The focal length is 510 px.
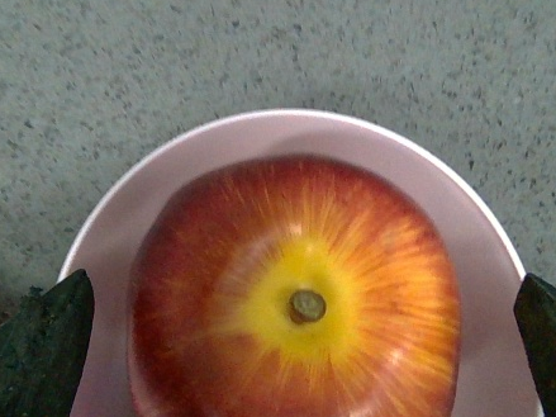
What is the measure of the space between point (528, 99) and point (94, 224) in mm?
164

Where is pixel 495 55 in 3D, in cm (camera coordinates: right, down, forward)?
(8.5, -6.0, 19.9)

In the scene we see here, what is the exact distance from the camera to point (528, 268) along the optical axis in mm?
176

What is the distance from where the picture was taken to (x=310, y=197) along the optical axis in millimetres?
99

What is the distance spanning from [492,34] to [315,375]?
16.8cm

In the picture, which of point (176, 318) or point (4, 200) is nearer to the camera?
point (176, 318)

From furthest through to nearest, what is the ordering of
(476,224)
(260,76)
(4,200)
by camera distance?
(260,76) → (4,200) → (476,224)

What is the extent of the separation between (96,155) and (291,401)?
121mm

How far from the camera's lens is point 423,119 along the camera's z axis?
18.9 centimetres

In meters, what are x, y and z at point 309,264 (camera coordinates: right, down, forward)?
(0.006, 0.010, 0.095)

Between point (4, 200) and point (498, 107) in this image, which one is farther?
point (498, 107)

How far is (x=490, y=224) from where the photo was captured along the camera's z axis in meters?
0.12

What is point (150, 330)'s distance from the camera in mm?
92

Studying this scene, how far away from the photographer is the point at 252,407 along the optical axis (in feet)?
0.29

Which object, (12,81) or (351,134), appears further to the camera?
(12,81)

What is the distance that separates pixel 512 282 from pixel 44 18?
185 mm

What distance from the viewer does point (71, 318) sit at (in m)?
0.09

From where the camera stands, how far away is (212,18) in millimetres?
195

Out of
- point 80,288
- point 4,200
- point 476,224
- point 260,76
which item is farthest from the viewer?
point 260,76

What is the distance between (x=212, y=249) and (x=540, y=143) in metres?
0.15

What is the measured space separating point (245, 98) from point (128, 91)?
0.04 meters

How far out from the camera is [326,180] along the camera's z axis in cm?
10.2

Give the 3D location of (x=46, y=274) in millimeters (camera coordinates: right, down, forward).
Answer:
(-75, 21, 160)
